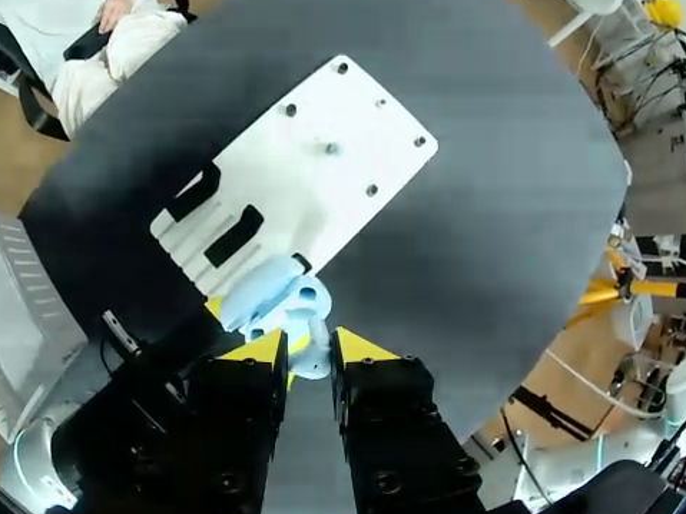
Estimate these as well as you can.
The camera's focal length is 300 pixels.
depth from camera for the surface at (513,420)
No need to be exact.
119 cm.

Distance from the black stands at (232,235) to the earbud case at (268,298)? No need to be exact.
15 cm.

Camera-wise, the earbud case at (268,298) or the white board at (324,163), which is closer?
The earbud case.

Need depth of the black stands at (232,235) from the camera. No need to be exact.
27 cm.

